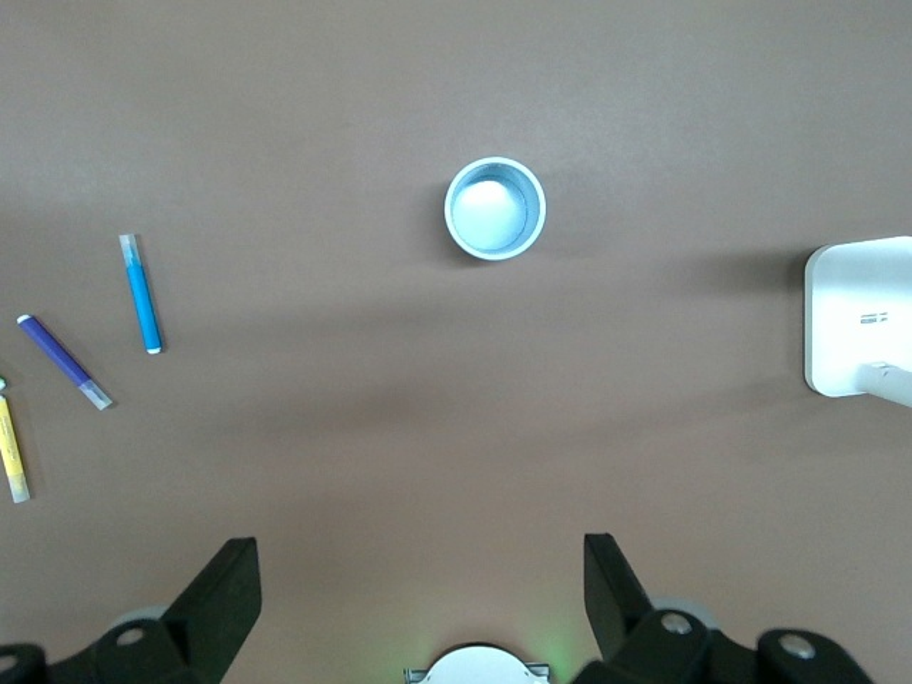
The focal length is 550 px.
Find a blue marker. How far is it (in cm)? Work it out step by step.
Pixel: (128, 241)
Edge pixels: (126, 235), (155, 353)
Apparent size = √((155 − 126)² + (353 − 235)²) = 122 px
True size ≈ 13.1 cm
Distance from the camera = focal length × true size / apparent size = 550 × 13.1 / 122 = 59.1 cm
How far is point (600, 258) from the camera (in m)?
0.594
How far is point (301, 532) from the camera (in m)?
0.671
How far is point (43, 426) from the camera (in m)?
0.644
